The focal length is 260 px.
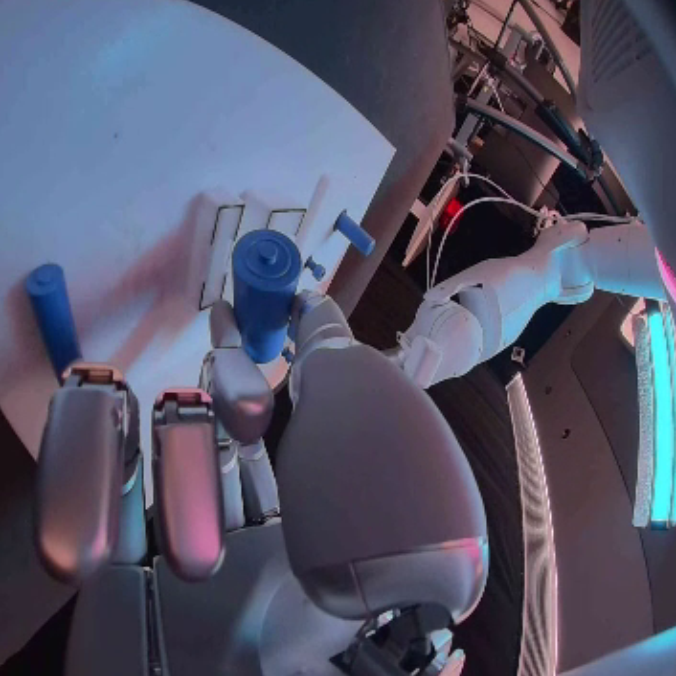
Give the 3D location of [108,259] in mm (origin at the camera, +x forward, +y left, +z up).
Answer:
(76, 91, 29)

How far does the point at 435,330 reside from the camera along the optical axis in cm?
33.6

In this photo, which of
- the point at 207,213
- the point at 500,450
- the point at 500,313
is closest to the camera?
the point at 207,213

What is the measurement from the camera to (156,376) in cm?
14.5

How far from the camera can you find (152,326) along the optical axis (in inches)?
4.76

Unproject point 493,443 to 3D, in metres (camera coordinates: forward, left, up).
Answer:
(2.056, -1.417, -0.700)

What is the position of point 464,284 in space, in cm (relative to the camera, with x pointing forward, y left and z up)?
(35.1, -18.1, 6.3)

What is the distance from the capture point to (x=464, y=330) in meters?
0.32

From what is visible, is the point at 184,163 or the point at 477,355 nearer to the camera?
the point at 184,163

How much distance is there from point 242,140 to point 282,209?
0.04 m

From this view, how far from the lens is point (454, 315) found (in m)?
0.33

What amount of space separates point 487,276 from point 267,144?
0.33 m

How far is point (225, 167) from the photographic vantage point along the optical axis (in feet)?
0.36

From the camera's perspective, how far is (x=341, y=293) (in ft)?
1.75

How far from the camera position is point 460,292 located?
35.4cm

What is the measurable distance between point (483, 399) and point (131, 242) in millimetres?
2728

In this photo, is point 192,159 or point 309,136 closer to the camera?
point 192,159

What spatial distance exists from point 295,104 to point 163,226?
0.299 ft

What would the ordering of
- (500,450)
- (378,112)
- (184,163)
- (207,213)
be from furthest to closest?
(500,450)
(378,112)
(207,213)
(184,163)

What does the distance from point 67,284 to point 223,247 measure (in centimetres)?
7.9

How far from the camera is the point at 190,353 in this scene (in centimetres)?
17.0

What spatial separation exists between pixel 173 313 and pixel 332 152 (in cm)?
15.1

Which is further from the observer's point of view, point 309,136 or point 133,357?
point 309,136
